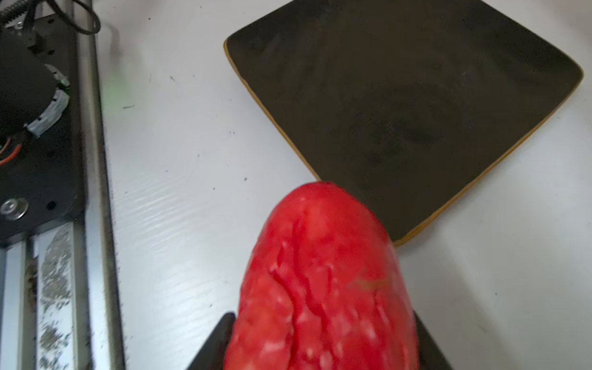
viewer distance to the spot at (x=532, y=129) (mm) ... 206
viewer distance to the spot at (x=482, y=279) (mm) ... 195
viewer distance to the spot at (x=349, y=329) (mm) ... 69
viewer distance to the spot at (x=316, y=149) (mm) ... 220
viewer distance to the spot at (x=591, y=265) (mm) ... 191
